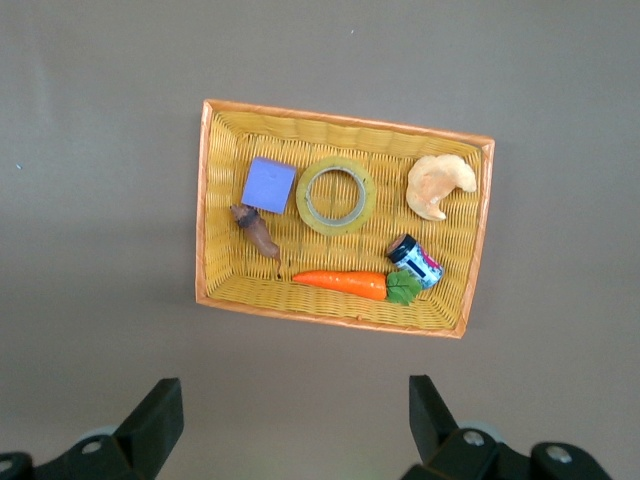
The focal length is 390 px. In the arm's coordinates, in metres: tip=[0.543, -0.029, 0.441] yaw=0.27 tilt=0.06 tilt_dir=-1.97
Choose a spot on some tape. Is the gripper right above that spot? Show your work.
Tape: at (332, 227)
Spot straight below the gripper: (322, 234)
Offset right in the picture: about 0.016 m
Offset up in the picture: about 0.015 m
Picture right, in the arm's axes = (cos(yaw), sin(yaw)) = (cos(0.27), sin(0.27)) = (0.964, 0.267)
Picture up, in the arm's axes = (-sin(yaw), cos(yaw)) = (-0.267, 0.964)
Move = offset right * picture right + offset up * picture up = 0.016 * (0.964, 0.267) + 0.015 * (-0.267, 0.964) = (0.011, 0.019) m
Goal = tip + move = (0.543, -0.029) + (0.011, 0.019) = (0.554, -0.010) m
Length of the move = sqrt(0.011^2 + 0.019^2) = 0.022 m
Lined up (within 0.02 m)? 0.022 >= 0.02, so no
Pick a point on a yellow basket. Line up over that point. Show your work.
Yellow basket: at (238, 280)
Spot straight below the gripper: (322, 234)
Offset right in the picture: about -0.129 m
Offset up in the picture: about -0.067 m
Picture right, in the arm's axes = (cos(yaw), sin(yaw)) = (cos(0.27), sin(0.27)) = (0.964, 0.267)
Picture up, in the arm's axes = (-sin(yaw), cos(yaw)) = (-0.267, 0.964)
Move = offset right * picture right + offset up * picture up = -0.129 * (0.964, 0.267) + (-0.067) * (-0.267, 0.964) = (-0.106, -0.099) m
Goal = tip + move = (0.543, -0.029) + (-0.106, -0.099) = (0.437, -0.128) m
Length of the move = sqrt((-0.106)^2 + (-0.099)^2) = 0.145 m
Already lined up (within 0.02 m)? 0.145 >= 0.02, so no
